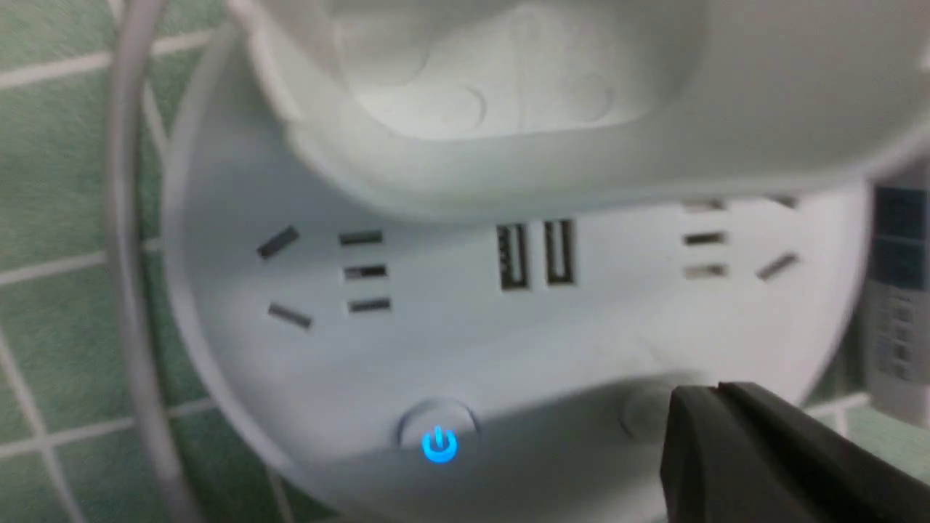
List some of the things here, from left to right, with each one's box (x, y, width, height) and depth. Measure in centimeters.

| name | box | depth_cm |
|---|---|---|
| gray cable | [105, 0, 99, 523] | 12.8 |
| white power strip | [163, 28, 707, 495] | 12.1 |
| white plastic container | [228, 0, 702, 221] | 11.3 |

